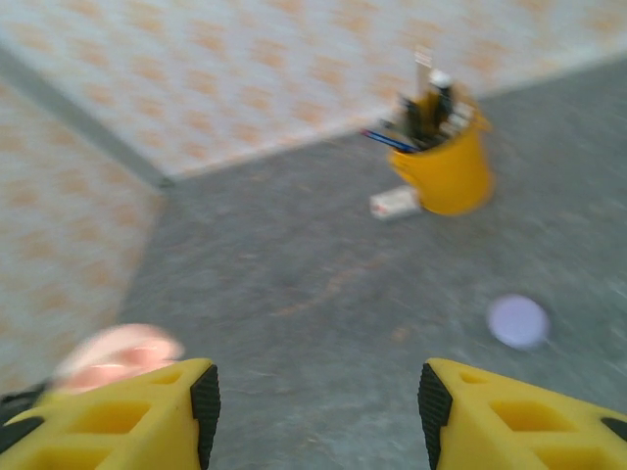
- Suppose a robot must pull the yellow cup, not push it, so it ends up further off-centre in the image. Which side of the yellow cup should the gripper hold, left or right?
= right
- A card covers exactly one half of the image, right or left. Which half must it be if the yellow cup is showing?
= left
